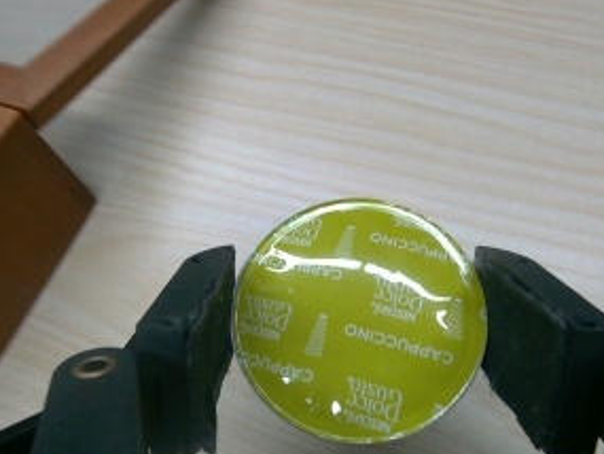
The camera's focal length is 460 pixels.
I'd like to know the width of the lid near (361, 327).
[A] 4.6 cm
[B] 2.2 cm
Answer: [A] 4.6 cm
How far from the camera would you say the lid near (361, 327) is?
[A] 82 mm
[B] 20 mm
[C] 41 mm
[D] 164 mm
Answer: [A] 82 mm
